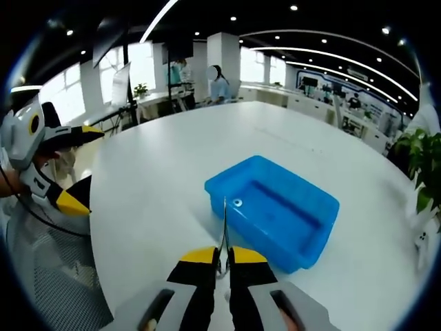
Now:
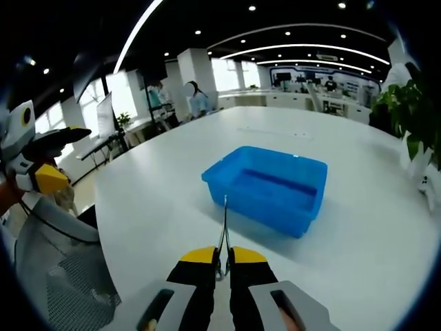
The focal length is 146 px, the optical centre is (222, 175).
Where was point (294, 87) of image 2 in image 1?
[318, 95]
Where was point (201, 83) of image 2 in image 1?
[226, 69]
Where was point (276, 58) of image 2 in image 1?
[306, 62]
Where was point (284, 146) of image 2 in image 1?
[299, 161]
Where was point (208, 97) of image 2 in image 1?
[229, 85]
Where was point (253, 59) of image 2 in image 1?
[283, 57]
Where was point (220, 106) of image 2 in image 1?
[240, 96]
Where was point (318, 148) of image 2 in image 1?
[331, 172]
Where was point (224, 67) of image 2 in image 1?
[253, 58]
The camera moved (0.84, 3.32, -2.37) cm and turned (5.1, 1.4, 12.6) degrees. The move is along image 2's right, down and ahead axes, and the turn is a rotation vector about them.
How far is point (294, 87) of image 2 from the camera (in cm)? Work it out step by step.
In image 1: (318, 95)
Lens distortion: too large to triangulate
Depth by eye ~ 402.5 cm
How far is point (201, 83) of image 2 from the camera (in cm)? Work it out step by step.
In image 1: (226, 69)
Lens distortion: too large to triangulate
Depth by eye ~ 341.4 cm
